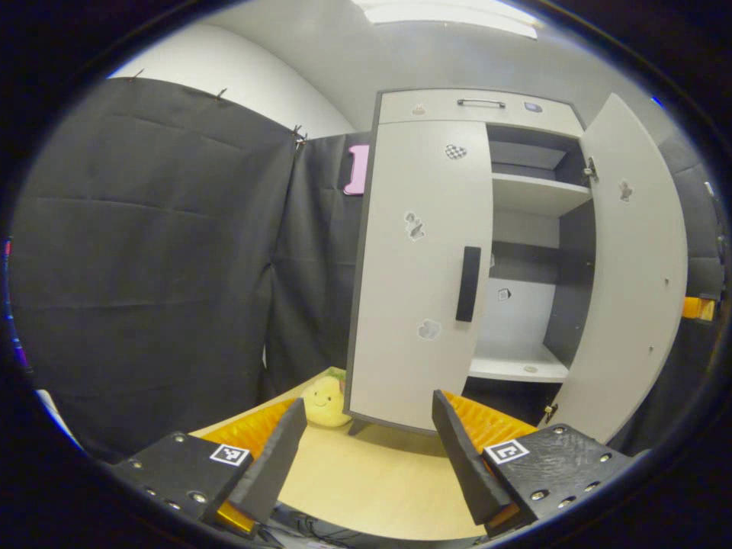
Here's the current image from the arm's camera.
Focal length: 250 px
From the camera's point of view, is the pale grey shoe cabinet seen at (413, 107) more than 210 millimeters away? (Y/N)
Y
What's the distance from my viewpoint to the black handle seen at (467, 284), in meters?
0.406
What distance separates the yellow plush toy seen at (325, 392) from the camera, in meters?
0.649
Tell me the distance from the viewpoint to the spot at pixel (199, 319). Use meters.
0.855
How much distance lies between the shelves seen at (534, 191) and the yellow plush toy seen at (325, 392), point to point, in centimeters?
82.4
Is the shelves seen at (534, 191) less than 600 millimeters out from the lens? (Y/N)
Y
